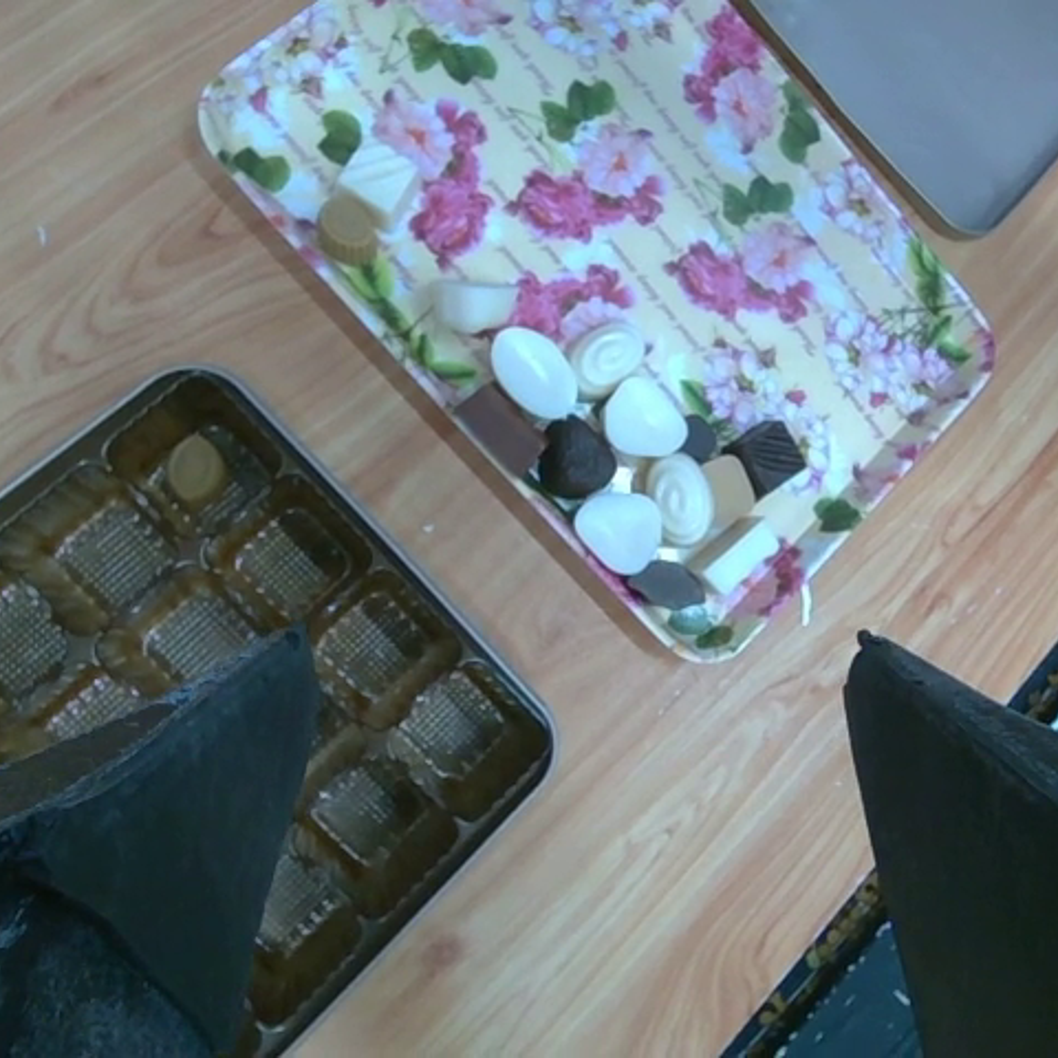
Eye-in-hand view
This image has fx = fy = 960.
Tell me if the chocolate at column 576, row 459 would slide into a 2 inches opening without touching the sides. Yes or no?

yes

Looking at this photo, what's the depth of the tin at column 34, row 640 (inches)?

12.8 inches, roughly.

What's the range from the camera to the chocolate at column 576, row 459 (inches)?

About 14.6 inches.

